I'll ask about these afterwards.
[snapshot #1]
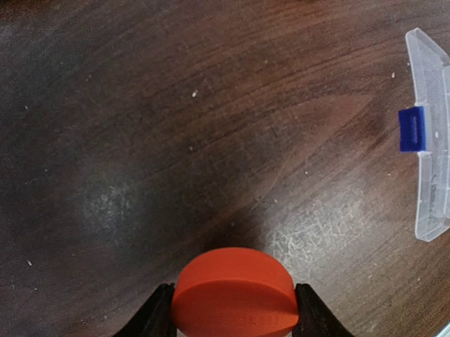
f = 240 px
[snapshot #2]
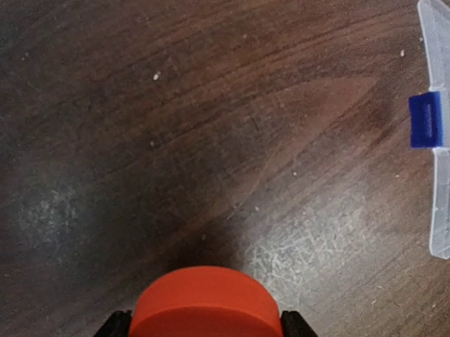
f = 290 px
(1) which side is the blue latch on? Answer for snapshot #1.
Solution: right
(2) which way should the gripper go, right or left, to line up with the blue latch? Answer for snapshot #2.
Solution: right
